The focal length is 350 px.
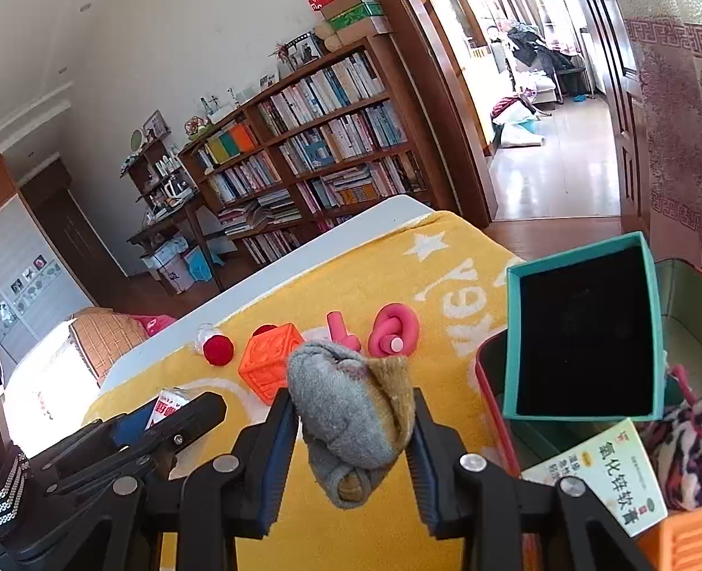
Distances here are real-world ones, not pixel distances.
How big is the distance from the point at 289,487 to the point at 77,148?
5086mm

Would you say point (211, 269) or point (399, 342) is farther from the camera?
point (211, 269)

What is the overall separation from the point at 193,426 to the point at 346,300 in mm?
284

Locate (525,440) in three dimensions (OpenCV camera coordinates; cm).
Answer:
(8.6, 7.4, 14.0)

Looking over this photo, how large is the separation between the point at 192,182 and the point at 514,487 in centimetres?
264.5

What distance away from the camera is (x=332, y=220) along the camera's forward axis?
194.9cm

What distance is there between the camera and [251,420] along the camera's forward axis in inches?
12.48

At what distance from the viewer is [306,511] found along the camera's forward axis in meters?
0.206

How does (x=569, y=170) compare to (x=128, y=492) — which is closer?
(x=128, y=492)

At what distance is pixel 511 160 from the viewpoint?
7.831ft

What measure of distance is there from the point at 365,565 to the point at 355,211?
1.750 m

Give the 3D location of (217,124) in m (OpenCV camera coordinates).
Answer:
(-0.808, -0.999, 1.841)

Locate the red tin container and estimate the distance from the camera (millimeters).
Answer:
(489, 370), 182 millimeters

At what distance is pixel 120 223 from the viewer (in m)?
3.636

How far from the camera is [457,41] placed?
7.198 ft

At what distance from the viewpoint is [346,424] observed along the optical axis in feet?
0.301

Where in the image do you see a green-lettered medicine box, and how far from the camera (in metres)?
(613, 474), 0.081 metres

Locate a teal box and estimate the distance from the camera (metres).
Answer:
(582,330), 0.141 metres

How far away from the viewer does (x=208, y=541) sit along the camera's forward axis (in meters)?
0.048

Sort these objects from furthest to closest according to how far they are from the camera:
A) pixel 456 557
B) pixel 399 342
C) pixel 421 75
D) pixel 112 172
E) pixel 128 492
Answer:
pixel 112 172, pixel 421 75, pixel 399 342, pixel 456 557, pixel 128 492
